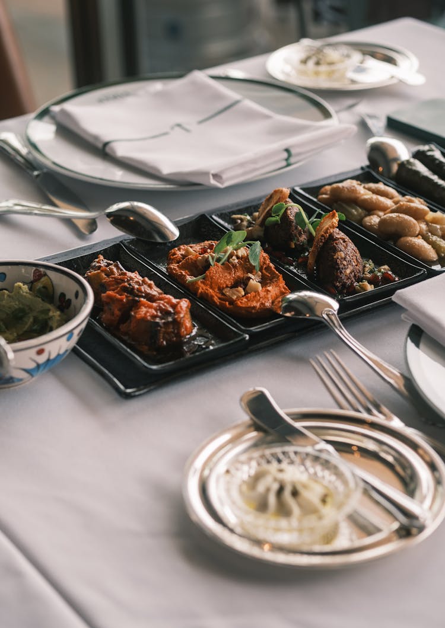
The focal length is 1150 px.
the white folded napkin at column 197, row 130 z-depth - 1066 millimeters
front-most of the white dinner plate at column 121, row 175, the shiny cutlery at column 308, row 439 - the shiny cutlery
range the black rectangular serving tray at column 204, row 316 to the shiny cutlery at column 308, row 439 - 160 millimeters
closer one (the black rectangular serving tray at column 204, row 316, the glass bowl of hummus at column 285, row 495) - the glass bowl of hummus
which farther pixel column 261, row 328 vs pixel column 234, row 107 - pixel column 234, row 107
